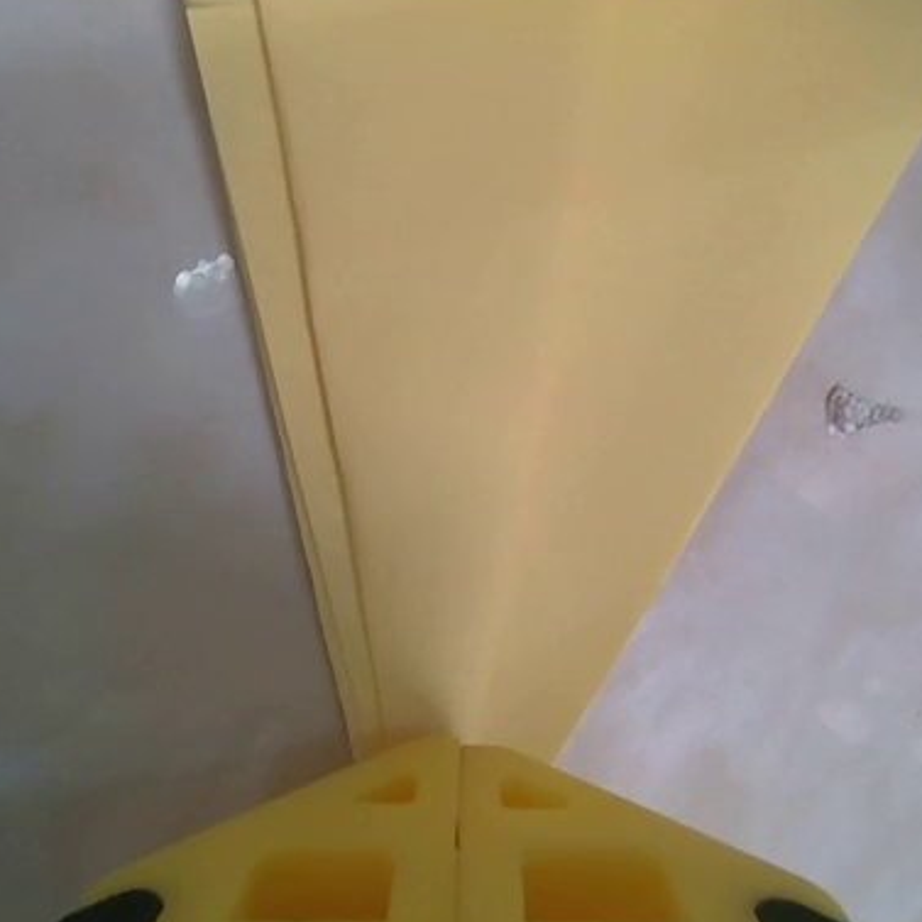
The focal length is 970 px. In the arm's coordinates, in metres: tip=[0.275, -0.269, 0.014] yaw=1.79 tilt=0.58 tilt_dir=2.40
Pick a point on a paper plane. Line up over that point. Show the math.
Paper plane: at (593, 265)
Spot straight below the gripper: (450, 783)
Error right in the image: about 0.016 m
Error up in the image: about 0.052 m
Image right, in the arm's axes = (cos(yaw), sin(yaw)) = (cos(1.79), sin(1.79)) = (-0.217, 0.976)
Image up, in the arm's axes = (-sin(yaw), cos(yaw)) = (-0.976, -0.217)
Move = error right * image right + error up * image up = 0.016 * (-0.217, 0.976) + 0.052 * (-0.976, -0.217) = (-0.054, 0.004) m
Target = tip + move = (0.275, -0.269) + (-0.054, 0.004) = (0.221, -0.265) m
Distance to move = sqrt((-0.054)^2 + 0.004^2) = 0.054 m
Lined up before moving (within 0.02 m)? 0.054 >= 0.02, so no
